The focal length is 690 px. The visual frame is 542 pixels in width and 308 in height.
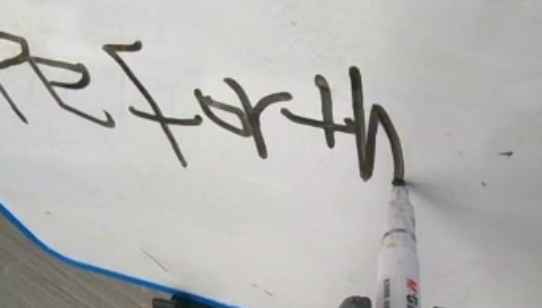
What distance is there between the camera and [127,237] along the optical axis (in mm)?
319

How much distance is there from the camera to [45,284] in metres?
0.428

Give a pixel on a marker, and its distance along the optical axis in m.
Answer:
(393, 264), 0.144 m

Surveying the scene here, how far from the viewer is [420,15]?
0.150 metres

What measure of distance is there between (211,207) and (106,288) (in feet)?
0.554

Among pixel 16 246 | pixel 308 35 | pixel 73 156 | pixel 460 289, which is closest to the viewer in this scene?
pixel 308 35

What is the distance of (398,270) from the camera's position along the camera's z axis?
0.466 feet

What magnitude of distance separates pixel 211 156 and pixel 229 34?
0.059 meters

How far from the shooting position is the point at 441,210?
198mm

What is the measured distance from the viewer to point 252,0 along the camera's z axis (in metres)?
0.171

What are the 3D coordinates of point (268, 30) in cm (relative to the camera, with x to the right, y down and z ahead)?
(0.0, -3.0, 17.6)

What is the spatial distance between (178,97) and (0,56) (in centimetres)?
6.5

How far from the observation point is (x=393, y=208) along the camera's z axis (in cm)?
17.6

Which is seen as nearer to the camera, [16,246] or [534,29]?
[534,29]

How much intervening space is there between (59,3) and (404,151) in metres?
0.102

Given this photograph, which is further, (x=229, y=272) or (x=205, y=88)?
(x=229, y=272)

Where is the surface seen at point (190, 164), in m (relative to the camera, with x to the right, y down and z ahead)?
(-0.026, 0.004, 0.243)

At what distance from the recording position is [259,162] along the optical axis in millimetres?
222
